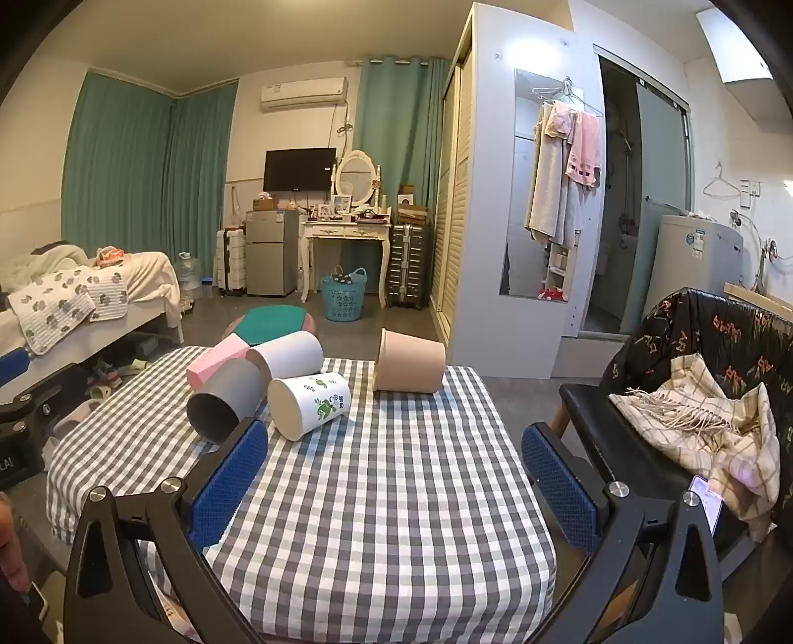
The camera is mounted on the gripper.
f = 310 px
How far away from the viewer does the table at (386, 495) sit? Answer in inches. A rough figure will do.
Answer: 10 inches.
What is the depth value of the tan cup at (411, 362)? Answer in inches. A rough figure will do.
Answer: 15 inches.
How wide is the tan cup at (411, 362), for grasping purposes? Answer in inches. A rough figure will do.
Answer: 4 inches.
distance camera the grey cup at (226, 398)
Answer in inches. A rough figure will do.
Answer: 11 inches.
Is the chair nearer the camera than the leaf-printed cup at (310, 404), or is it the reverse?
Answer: The leaf-printed cup.
